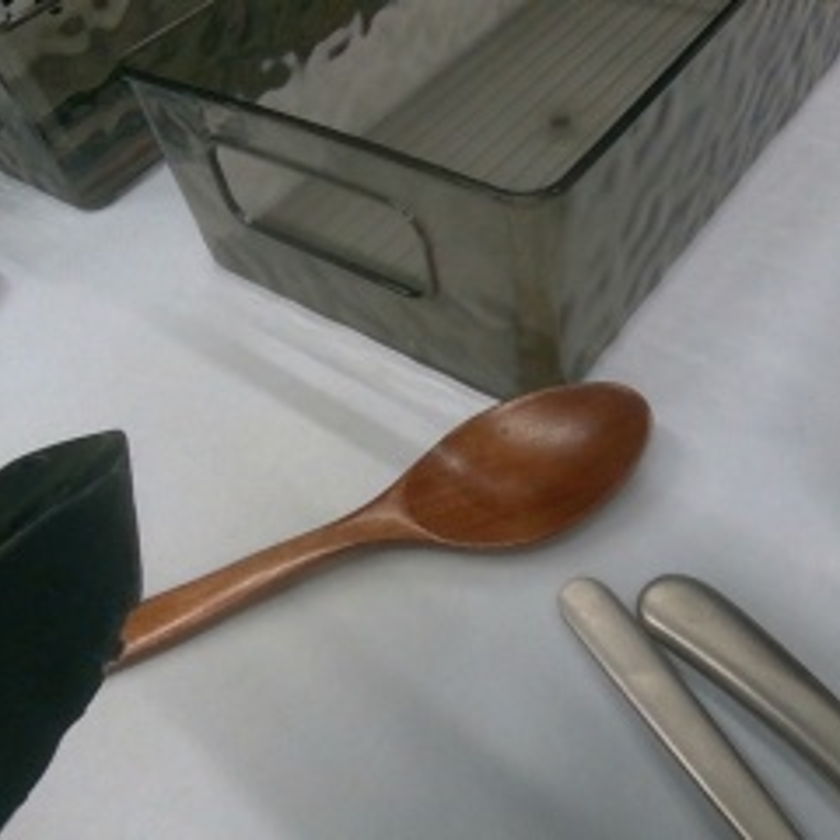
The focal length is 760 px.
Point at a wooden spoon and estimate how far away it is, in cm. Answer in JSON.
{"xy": [530, 463], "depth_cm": 19.1}
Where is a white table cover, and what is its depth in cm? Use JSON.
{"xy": [397, 708], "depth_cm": 17.2}
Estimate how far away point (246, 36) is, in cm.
26.0
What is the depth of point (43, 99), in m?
0.28
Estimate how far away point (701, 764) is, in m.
0.15
